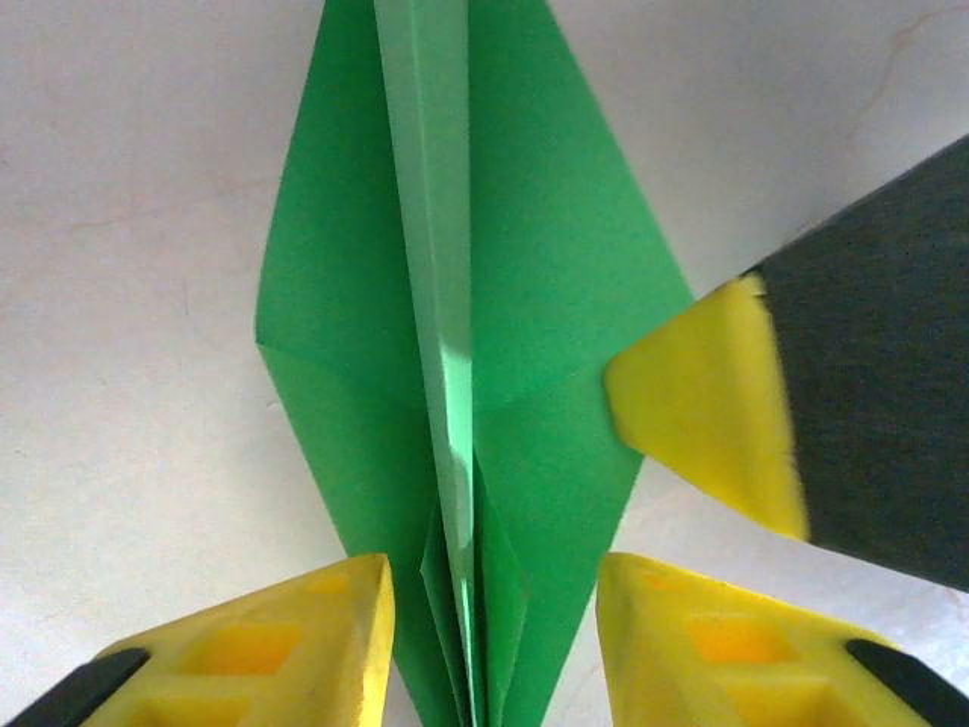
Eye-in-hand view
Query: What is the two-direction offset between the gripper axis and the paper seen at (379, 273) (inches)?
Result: The gripper should go 0.8 in to the left and 1.6 in up.
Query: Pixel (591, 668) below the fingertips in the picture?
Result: Yes.
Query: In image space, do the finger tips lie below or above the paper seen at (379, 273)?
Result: In the picture, the finger tips are below the paper seen at (379, 273).
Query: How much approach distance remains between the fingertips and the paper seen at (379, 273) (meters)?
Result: Around 0.029 m forward.
